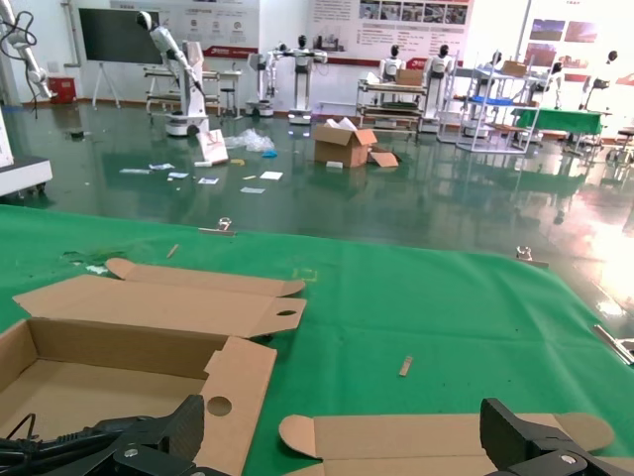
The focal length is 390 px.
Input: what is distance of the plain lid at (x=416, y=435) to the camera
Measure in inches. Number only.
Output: 14.1
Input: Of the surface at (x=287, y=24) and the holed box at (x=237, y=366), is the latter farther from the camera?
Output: no
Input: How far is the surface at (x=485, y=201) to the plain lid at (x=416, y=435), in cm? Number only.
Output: 343.1
